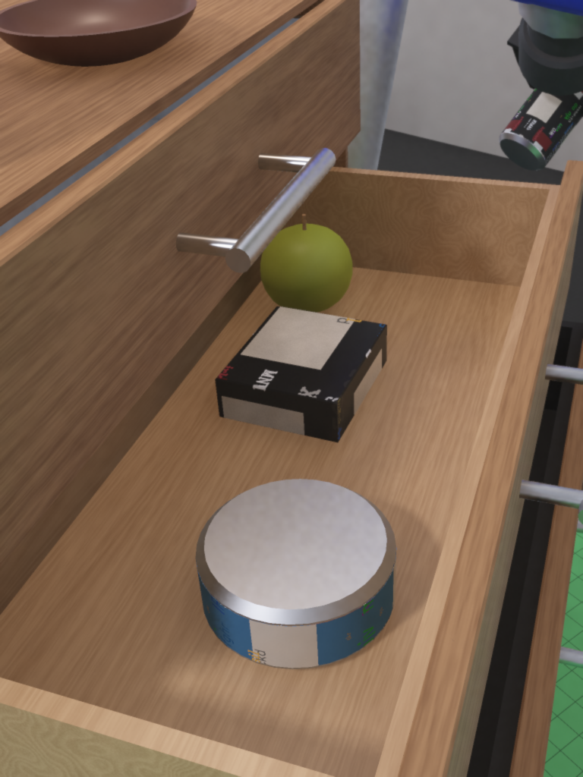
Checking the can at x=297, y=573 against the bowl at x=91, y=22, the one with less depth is the can.
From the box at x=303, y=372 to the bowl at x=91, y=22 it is 20.9 cm.
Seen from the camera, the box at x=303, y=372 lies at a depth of 49.4 cm.
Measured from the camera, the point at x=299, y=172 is 41.4 cm away.
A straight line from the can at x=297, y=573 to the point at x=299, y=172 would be 18.2 cm long.
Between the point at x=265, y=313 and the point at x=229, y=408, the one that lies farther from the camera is the point at x=265, y=313.
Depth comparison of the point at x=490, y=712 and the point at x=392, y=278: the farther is the point at x=392, y=278.
